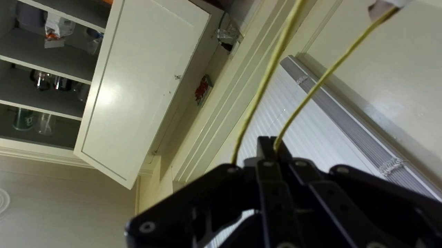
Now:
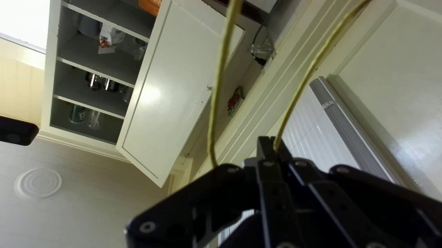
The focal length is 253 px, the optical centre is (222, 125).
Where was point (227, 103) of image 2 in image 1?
[195, 93]
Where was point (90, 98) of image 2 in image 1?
[38, 99]
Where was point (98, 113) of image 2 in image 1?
[48, 116]
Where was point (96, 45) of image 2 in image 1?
[42, 38]
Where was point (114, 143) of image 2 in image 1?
[71, 148]
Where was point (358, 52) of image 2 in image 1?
[323, 29]
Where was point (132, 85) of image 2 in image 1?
[88, 82]
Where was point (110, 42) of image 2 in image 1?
[58, 35]
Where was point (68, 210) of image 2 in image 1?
[22, 229]
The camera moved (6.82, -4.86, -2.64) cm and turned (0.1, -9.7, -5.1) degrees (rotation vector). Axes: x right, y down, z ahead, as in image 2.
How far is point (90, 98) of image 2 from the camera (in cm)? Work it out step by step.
Match in image 1: (38, 99)
Lens distortion: small
Corrected for the turn = (38, 99) rotated by (-0.1, 9.7, 5.1) degrees = (99, 89)
Disparity in x = 99 − 90 = 9 px, too small to triangulate
Depth ≈ 153.1 cm
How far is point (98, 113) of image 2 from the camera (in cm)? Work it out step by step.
Match in image 1: (48, 116)
Lens distortion: small
Corrected for the turn = (48, 116) rotated by (-0.1, 9.7, 5.1) degrees = (106, 105)
Disparity in x = 106 − 98 = 8 px, too small to triangulate
Depth ≈ 162.5 cm
